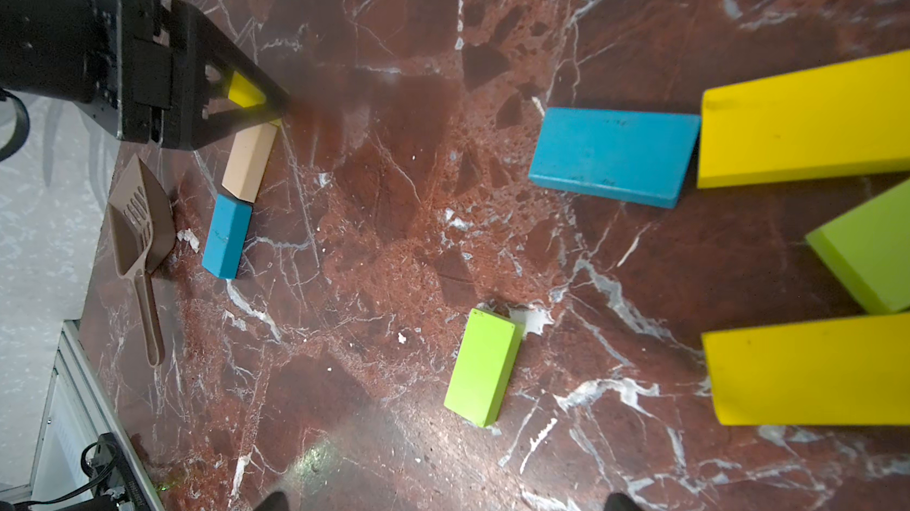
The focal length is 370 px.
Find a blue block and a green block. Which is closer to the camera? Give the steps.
Blue block: pixel (620, 155), depth ≈ 14.7 cm
Green block: pixel (490, 343), depth ≈ 17.6 cm
Compare the depths: 14.7 < 17.6
Closer: blue block
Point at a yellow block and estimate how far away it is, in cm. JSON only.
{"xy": [859, 116], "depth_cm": 11.3}
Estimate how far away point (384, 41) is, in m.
0.234
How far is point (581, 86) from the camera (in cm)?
17.0
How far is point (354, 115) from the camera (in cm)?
24.5
